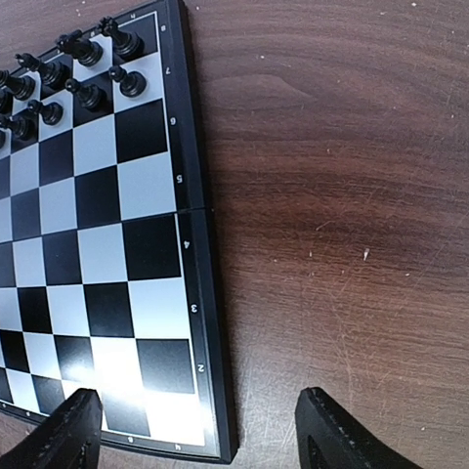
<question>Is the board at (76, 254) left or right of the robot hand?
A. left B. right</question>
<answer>A.</answer>
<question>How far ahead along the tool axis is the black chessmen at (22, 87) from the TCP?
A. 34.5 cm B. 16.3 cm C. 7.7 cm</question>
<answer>B.</answer>
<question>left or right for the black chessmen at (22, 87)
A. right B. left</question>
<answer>B.</answer>
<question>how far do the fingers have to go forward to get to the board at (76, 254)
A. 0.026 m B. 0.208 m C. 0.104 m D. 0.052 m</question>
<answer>C.</answer>
